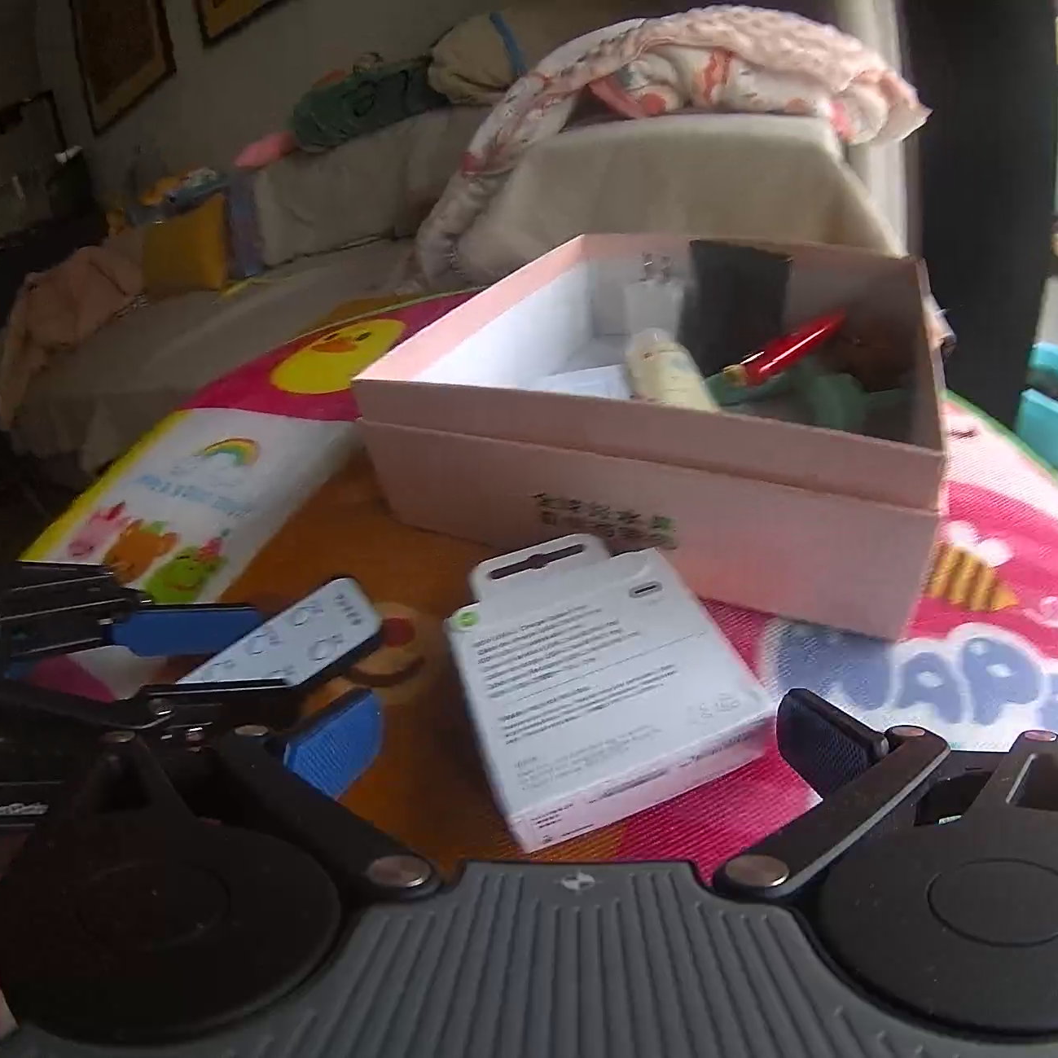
The physical width of the white retail box @ column 608, row 695 comes out to 0.060 metres.
Seen from the camera, of the white retail box @ column 608, row 695 and the pink cardboard box @ column 788, row 519 the further one is the pink cardboard box.
